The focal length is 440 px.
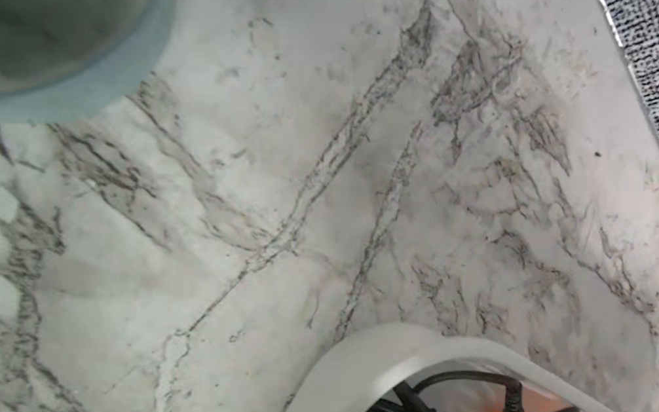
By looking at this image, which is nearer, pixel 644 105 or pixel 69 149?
pixel 69 149

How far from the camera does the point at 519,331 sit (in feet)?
0.692

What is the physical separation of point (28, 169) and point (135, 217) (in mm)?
27

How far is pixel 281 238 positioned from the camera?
17.6cm

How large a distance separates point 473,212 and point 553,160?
2.13 inches

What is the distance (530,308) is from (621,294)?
0.243 feet

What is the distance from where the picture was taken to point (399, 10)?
18.4 centimetres

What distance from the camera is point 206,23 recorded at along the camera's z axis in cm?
16.7

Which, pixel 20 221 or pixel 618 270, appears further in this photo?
pixel 618 270

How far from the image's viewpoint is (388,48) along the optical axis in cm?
18.3

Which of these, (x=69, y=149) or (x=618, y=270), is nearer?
(x=69, y=149)

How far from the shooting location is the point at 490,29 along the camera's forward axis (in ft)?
0.639

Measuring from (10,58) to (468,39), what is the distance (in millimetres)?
154

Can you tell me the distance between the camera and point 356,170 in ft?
0.600

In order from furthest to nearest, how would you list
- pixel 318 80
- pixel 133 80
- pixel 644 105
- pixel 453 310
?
pixel 644 105, pixel 453 310, pixel 318 80, pixel 133 80

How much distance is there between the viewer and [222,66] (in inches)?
6.65

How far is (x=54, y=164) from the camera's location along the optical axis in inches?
6.27

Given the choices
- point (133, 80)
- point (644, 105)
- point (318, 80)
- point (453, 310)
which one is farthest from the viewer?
point (644, 105)

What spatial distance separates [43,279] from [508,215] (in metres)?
0.176

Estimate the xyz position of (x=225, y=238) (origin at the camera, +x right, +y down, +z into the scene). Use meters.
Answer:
(-0.034, 0.012, 0.172)

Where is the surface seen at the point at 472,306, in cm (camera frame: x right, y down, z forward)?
(7.0, 4.6, 20.2)

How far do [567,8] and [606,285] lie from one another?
0.143 meters

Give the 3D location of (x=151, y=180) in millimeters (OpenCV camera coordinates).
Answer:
(-53, -6, 165)
